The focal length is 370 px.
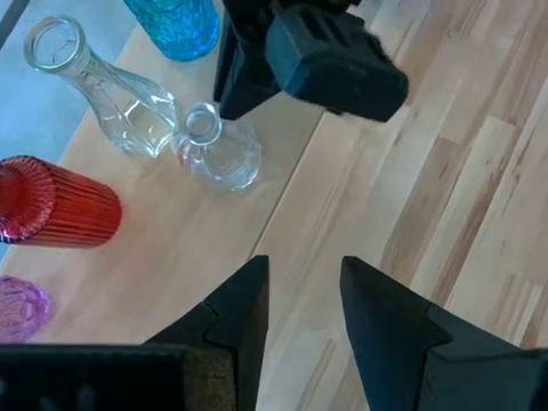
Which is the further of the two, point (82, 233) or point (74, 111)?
point (74, 111)

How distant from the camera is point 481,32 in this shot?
0.466 meters

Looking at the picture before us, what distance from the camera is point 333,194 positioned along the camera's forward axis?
0.453 m

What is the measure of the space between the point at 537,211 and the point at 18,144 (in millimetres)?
1673

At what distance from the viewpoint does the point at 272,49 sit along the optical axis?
139mm

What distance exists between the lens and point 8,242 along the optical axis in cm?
23.2

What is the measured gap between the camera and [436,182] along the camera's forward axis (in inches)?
17.40

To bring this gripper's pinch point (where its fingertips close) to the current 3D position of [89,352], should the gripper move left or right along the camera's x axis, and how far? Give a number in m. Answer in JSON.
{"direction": "left", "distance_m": 0.028}

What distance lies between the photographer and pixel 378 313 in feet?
0.252

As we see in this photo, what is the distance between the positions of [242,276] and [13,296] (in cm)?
26.8

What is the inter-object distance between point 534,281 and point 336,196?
0.798 ft

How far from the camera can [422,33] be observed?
1.555ft

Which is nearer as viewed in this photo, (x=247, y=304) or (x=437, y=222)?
(x=247, y=304)

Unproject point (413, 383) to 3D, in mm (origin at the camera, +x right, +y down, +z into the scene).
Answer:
(24, 31, 63)

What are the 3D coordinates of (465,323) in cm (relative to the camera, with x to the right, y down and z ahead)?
(3.5, 2.2, 6.7)

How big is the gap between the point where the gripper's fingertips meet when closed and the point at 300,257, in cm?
33.9

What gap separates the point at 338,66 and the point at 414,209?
0.349m

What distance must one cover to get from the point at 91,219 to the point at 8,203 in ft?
0.216

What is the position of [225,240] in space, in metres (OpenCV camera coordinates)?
(-0.040, 0.029, 0.308)

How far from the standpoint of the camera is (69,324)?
1.015ft

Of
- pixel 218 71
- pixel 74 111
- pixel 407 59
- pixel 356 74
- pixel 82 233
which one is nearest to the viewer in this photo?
pixel 356 74

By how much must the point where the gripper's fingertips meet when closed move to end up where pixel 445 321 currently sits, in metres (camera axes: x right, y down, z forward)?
(0.021, 0.001, -0.042)

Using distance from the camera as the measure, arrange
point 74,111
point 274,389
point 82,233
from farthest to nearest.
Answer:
point 74,111 → point 274,389 → point 82,233

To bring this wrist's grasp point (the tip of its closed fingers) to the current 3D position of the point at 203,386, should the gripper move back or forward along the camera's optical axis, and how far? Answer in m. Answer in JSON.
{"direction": "back", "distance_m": 0.069}

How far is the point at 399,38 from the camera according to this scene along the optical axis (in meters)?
0.477

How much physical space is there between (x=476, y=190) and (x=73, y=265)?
435mm

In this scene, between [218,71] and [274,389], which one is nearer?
[218,71]
